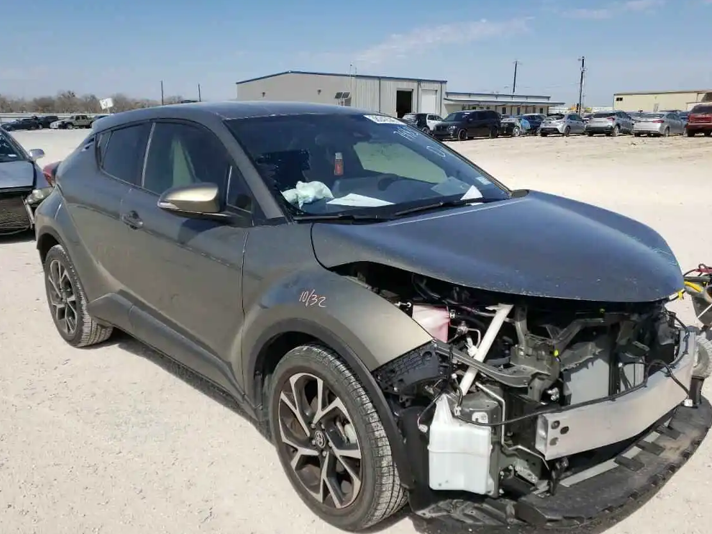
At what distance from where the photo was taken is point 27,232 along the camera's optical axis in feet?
31.9

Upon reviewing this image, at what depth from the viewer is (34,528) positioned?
2854 millimetres

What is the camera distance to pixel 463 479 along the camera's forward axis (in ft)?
7.60

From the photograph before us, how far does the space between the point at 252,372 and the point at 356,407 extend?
768 mm

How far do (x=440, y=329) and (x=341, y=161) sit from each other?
4.39ft

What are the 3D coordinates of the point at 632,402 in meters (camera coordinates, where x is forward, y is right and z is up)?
(2.43, 1.08, -0.53)

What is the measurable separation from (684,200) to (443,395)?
10.9m

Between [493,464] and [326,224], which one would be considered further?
[326,224]

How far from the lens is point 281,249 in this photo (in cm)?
289

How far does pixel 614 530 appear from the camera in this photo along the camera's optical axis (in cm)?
273

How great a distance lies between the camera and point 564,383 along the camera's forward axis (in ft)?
7.89

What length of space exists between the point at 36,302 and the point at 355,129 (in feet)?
13.5

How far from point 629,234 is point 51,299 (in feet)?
14.4

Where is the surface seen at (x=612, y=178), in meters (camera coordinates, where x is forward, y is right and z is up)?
(15.15, 6.17, 2.12)

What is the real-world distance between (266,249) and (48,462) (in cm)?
169

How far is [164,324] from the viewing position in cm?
370

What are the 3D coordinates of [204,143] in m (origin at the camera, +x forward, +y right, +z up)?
(3.51, -0.82, 0.67)

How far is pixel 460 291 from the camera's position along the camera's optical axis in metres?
2.55

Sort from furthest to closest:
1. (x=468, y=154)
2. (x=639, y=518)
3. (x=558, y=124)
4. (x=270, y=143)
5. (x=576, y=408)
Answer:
(x=558, y=124), (x=468, y=154), (x=270, y=143), (x=639, y=518), (x=576, y=408)

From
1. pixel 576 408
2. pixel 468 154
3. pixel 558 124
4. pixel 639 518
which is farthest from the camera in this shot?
pixel 558 124

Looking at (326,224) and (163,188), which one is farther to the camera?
(163,188)

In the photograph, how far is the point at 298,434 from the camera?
2930mm

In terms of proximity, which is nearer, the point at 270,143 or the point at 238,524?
the point at 238,524
